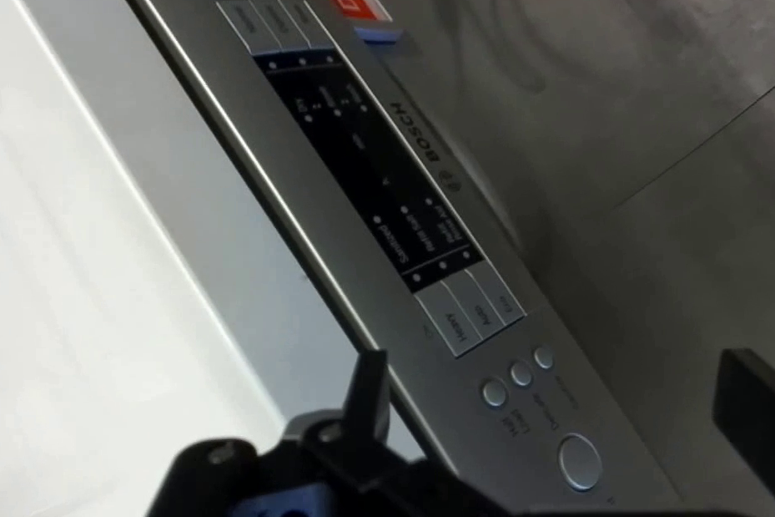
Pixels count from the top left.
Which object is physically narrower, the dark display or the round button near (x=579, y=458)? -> round button
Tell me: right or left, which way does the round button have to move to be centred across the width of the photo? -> left
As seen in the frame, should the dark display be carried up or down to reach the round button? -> down
